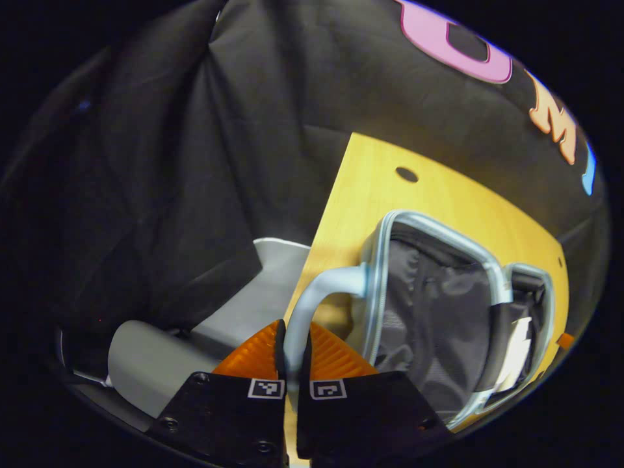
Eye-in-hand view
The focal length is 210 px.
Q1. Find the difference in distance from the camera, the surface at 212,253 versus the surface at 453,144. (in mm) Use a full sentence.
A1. How much farther the surface at 212,253 is than the surface at 453,144 from the camera: 277 millimetres.

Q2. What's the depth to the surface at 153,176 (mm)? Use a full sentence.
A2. The depth of the surface at 153,176 is 364 millimetres.

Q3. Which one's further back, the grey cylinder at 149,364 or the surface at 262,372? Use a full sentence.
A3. Measured from the camera, the farther of the grey cylinder at 149,364 and the surface at 262,372 is the grey cylinder at 149,364.

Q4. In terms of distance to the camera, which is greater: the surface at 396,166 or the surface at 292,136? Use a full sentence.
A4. From the camera's viewpoint, the farther of the surface at 396,166 and the surface at 292,136 is the surface at 292,136.

